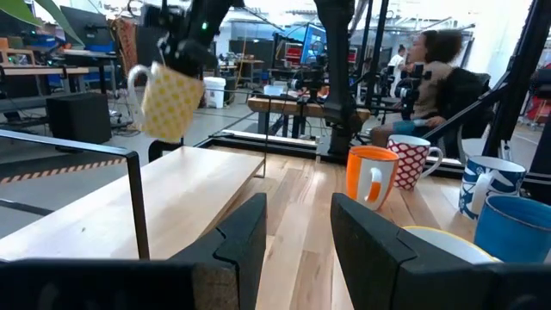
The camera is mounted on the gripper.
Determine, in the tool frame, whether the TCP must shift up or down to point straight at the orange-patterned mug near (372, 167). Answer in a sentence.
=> You'd move down.
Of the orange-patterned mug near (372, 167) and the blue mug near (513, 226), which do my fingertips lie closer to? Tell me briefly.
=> closer: the blue mug
